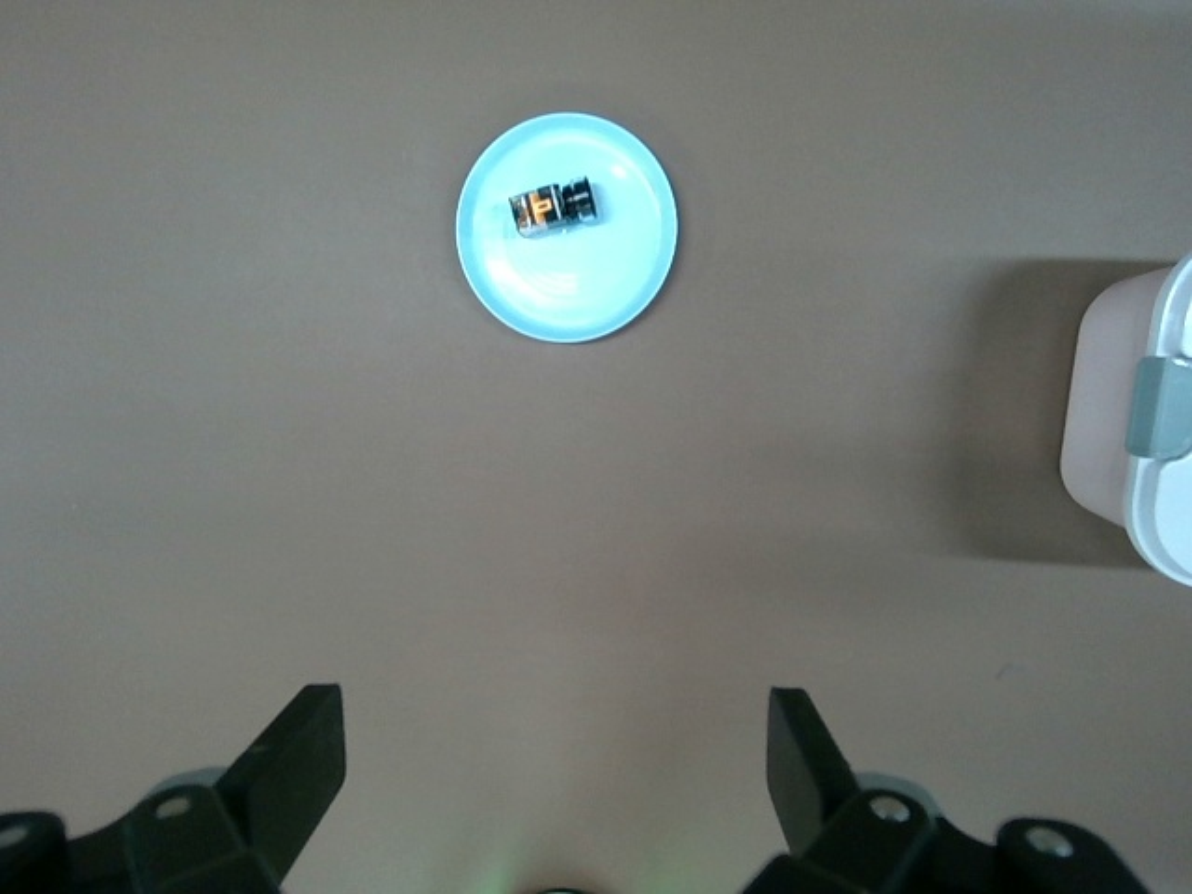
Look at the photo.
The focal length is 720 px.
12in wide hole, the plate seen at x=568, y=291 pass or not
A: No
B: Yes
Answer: B
